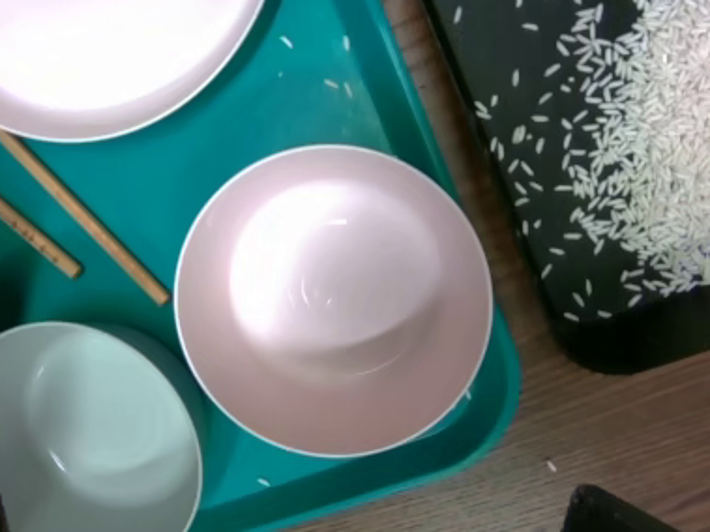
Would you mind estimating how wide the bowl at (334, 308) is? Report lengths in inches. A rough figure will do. I'd put it at 5 in.
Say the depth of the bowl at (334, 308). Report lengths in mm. Approximately 276 mm.
